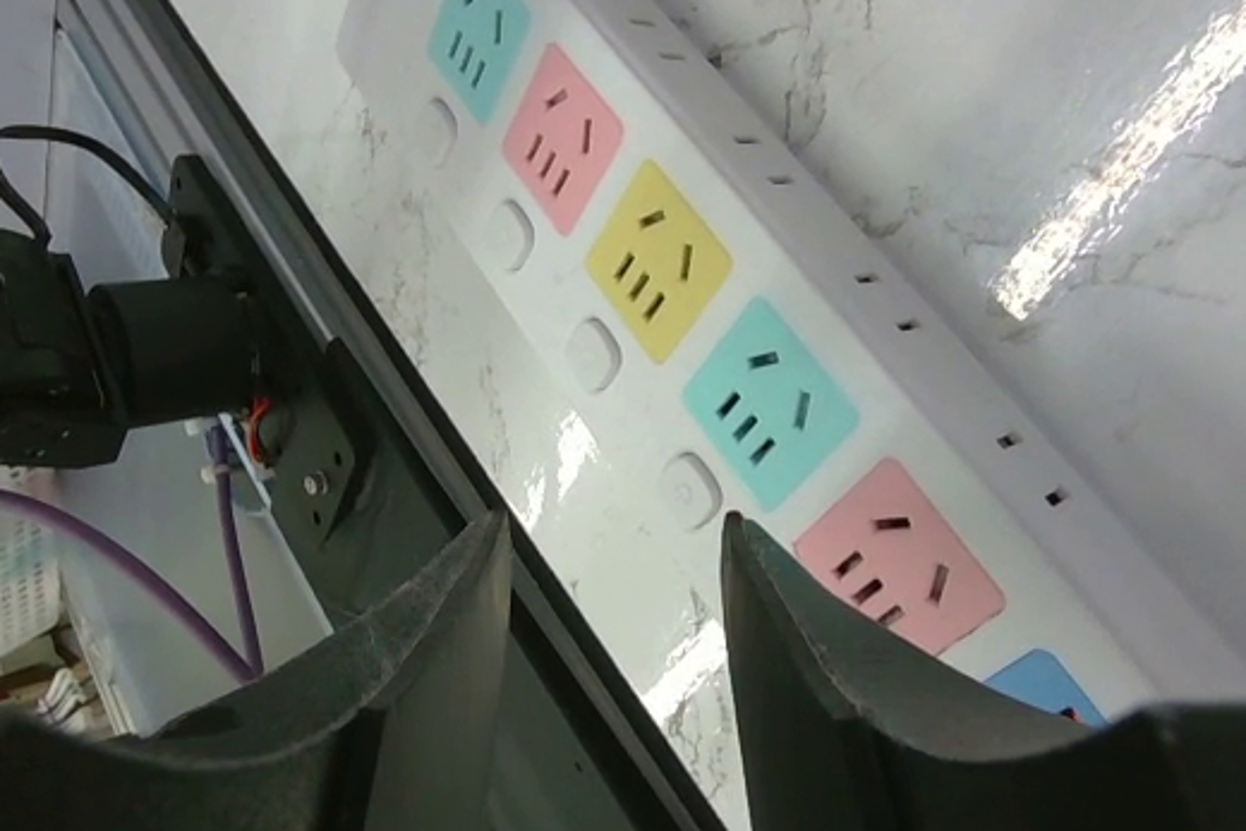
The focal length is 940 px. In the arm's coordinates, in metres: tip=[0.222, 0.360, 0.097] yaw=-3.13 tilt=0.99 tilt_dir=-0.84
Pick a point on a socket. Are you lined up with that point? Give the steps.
Socket: at (882, 549)
Going straight down, the gripper lands at: (814, 475)
Error right in the image ~ 0.016 m
Error up in the image ~ -0.012 m
Image right, in the arm's axes = (cos(yaw), sin(yaw)) = (cos(-3.13), sin(-3.13)) = (-1.000, -0.012)
Image up, in the arm's axes = (-sin(yaw), cos(yaw)) = (0.012, -1.000)
Move = error right * image right + error up * image up = 0.016 * (-1.000, -0.012) + (-0.012) * (0.012, -1.000) = (-0.016, 0.012) m
New position = tip + move = (0.222, 0.360) + (-0.016, 0.012) = (0.206, 0.372) m
Distance to move = sqrt((-0.016)**2 + 0.012**2) = 0.02000 m
Lined up (within 0.02 m)? 0.02000 >= 0.02, so no
